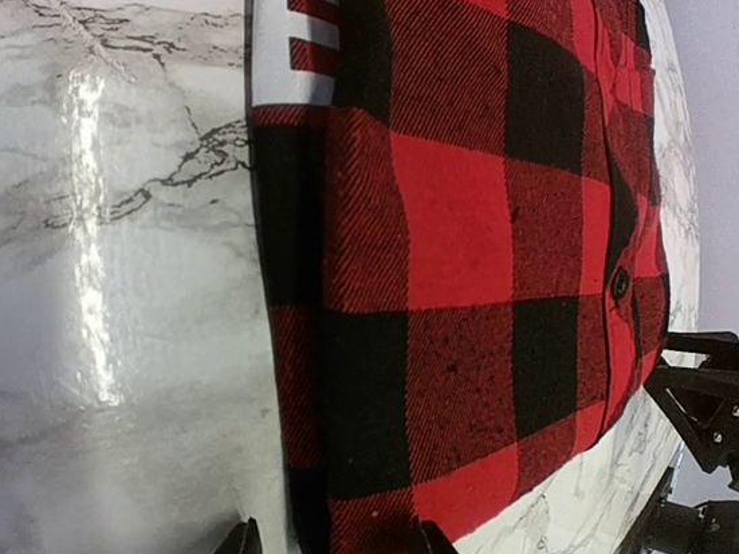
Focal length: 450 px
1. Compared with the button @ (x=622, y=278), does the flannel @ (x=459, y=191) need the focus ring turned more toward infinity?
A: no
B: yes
A
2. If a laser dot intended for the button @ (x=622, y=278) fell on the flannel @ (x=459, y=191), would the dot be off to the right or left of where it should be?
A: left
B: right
A
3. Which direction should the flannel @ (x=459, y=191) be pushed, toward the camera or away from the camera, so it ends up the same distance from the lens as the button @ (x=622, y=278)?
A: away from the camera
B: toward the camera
A
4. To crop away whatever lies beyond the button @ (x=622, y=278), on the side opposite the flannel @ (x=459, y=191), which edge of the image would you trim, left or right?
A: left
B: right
B
